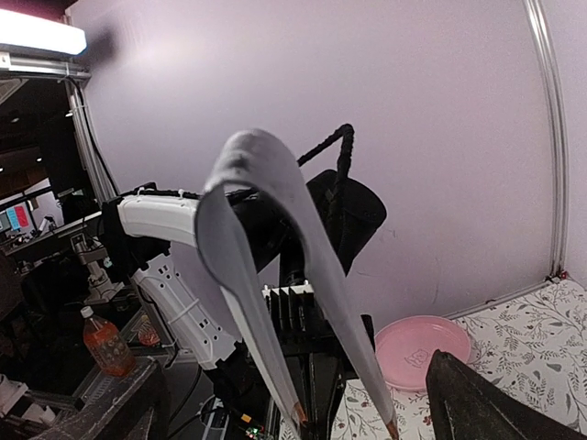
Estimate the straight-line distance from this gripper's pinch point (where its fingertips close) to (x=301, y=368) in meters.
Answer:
0.12

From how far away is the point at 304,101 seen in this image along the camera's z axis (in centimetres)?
55.3

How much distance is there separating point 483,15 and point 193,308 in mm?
773

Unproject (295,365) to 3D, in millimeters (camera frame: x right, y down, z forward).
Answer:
(1, 102, 200)

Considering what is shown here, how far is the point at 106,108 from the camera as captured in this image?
0.57m

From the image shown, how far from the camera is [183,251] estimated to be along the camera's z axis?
0.66 m

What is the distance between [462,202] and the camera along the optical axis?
591 millimetres

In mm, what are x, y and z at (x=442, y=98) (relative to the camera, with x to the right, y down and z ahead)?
(286, -232, 530)

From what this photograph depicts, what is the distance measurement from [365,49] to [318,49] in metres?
0.09

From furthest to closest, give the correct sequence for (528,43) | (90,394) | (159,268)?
(90,394)
(528,43)
(159,268)

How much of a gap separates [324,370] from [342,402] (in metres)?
0.36

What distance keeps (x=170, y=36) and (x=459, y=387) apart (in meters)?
0.68

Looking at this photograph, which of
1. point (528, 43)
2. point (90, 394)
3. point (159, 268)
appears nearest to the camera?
point (159, 268)

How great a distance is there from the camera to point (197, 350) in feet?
1.44

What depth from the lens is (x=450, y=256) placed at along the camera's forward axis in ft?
2.07

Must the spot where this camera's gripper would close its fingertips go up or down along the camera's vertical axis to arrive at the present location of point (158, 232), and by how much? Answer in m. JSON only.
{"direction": "up", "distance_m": 0.035}

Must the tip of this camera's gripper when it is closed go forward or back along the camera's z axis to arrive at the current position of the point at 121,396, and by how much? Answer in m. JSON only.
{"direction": "back", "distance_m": 0.026}

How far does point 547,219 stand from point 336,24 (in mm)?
649

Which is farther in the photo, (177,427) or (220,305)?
(220,305)

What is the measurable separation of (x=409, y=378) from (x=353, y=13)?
67.4cm

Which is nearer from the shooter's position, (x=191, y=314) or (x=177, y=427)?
(x=191, y=314)

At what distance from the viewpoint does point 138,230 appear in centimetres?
37.8

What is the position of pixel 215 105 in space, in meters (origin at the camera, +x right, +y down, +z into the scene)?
(-0.153, -0.216, 0.564)

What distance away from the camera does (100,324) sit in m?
0.64

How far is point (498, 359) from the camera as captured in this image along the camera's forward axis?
444 mm

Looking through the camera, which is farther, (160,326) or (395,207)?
(160,326)

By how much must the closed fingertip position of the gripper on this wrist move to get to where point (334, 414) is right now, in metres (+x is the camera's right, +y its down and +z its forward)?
(0.028, 0.093, 0.106)
